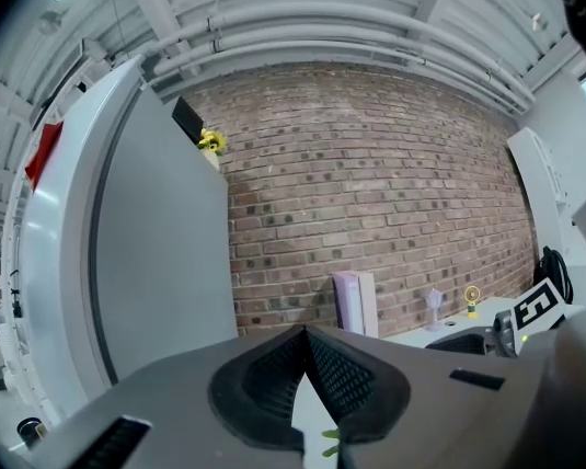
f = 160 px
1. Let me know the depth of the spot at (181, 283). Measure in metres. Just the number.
0.341
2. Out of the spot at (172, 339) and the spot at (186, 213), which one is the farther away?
spot at (186, 213)
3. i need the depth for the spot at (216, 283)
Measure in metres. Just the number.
0.504
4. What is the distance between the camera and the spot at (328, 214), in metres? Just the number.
0.709
